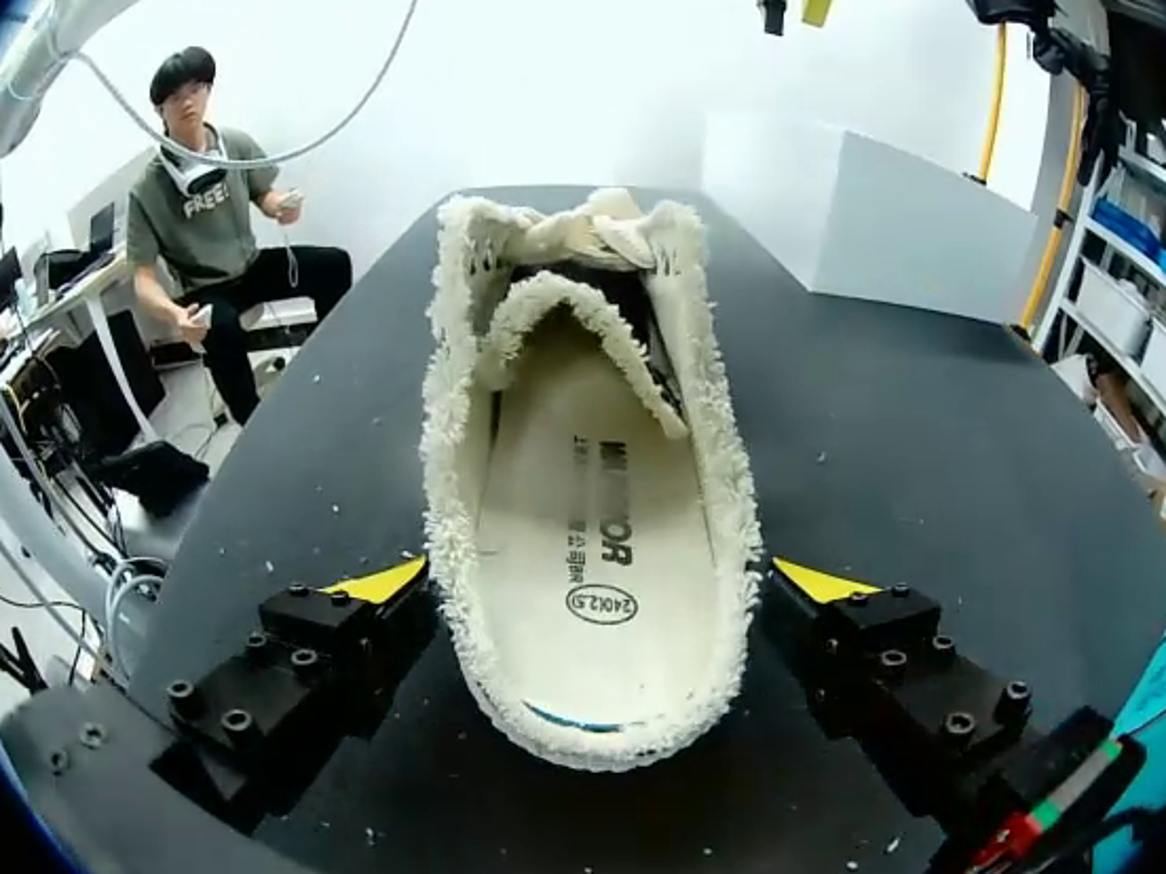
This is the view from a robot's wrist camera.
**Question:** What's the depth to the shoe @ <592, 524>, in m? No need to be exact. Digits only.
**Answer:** 0.12

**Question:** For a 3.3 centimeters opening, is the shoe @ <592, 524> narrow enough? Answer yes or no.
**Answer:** no

